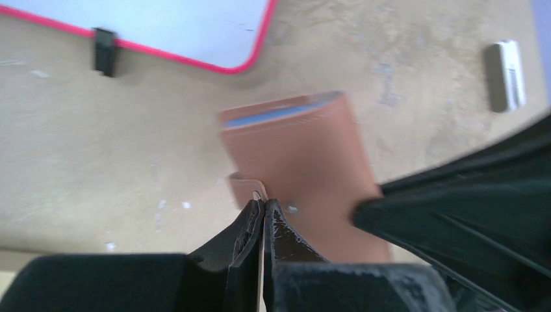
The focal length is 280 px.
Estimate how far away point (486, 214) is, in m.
0.114
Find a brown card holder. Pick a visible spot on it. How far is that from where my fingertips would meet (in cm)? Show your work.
Where the fingertips would meet: pixel (265, 206), depth ≈ 14.8 cm
Brown card holder: pixel (295, 152), depth ≈ 12.8 cm
Ahead = object depth - fingertip depth = 12.8 - 14.8 = -2.0 cm
Right of the fingertips ≈ 1.5 cm
Down from the fingertips ≈ -2.8 cm
Total distance = sqrt(ahead^2 + right^2 + down^2) = sqrt((-2.0)^2 + 1.5^2 + (-2.8)^2) = 3.8 cm
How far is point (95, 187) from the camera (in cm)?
23.4
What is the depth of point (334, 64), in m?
0.320
